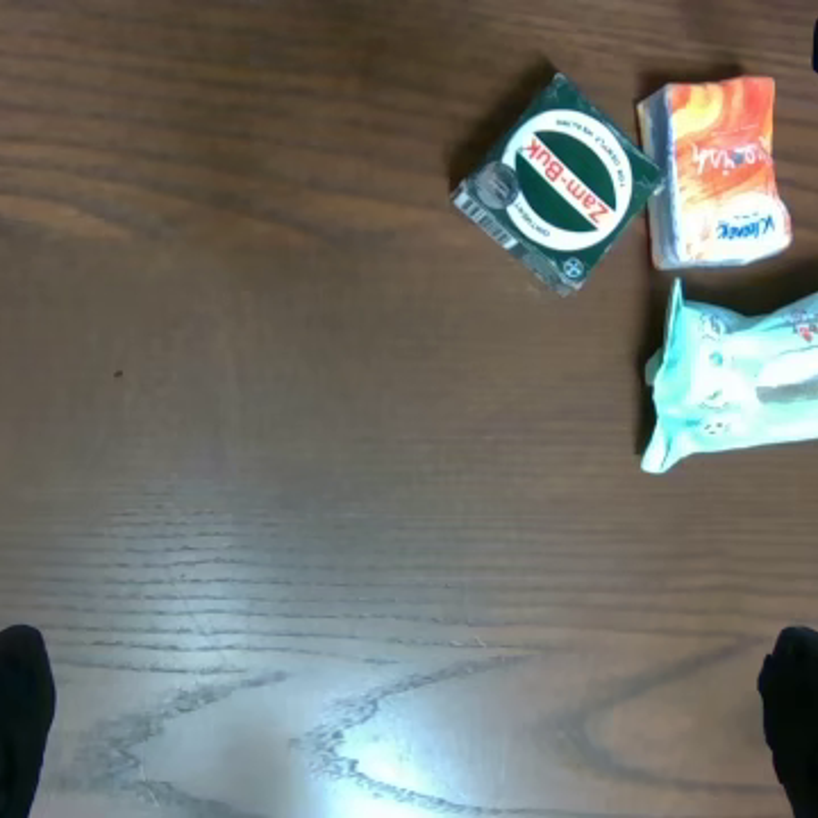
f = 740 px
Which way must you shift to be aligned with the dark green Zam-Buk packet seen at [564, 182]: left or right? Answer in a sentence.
The lateral correction needed for the dark green Zam-Buk packet seen at [564, 182] is to the right.
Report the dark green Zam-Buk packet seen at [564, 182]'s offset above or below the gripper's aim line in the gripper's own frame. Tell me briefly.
You'd move 0.9 in up.
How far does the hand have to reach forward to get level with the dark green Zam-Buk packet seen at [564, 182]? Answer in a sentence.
The remaining forward travel before the fingers are even with the dark green Zam-Buk packet seen at [564, 182] is 9.3 in.
